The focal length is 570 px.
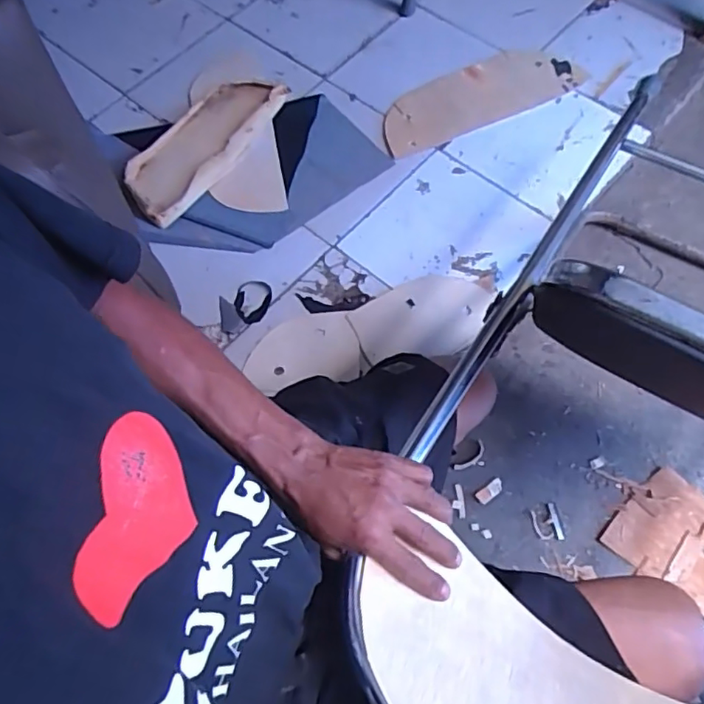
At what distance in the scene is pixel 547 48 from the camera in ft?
3.940

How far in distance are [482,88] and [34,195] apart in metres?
1.027

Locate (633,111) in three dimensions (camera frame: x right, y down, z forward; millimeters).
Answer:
(403, -344, 818)

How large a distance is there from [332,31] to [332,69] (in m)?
0.112

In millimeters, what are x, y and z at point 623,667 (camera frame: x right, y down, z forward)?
(229, 267, 483)

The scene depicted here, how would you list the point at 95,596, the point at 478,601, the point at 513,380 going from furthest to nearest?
1. the point at 513,380
2. the point at 478,601
3. the point at 95,596

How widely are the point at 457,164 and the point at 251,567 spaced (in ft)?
2.876

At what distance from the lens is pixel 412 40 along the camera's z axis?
119.8cm

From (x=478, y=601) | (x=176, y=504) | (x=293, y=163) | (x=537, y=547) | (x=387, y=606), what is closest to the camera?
(x=176, y=504)

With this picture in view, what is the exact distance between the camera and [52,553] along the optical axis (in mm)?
228

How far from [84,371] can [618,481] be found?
0.784m

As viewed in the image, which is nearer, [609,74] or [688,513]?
[688,513]

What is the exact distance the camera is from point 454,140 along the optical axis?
1.080m

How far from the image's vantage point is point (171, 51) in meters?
1.229

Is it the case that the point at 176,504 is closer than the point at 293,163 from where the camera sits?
Yes

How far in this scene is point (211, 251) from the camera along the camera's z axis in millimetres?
1005

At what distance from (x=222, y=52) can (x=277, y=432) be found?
3.369 ft

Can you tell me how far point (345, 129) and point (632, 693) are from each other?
1.001m

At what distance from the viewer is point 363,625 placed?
42.7 centimetres

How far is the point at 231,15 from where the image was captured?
1.236 metres

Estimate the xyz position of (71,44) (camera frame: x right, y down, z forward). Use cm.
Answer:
(-59.7, -65.6, 121.8)

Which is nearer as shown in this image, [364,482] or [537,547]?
[364,482]

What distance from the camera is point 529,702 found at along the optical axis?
45.0cm
